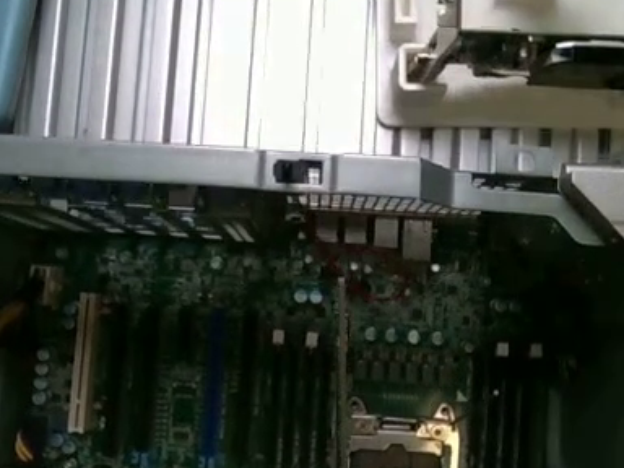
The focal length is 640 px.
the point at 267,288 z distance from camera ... 410 mm
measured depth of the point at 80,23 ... 450 mm
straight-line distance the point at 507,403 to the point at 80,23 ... 385 mm
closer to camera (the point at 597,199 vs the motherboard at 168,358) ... the point at 597,199
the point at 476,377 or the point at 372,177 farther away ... the point at 476,377
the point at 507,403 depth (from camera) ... 396 mm
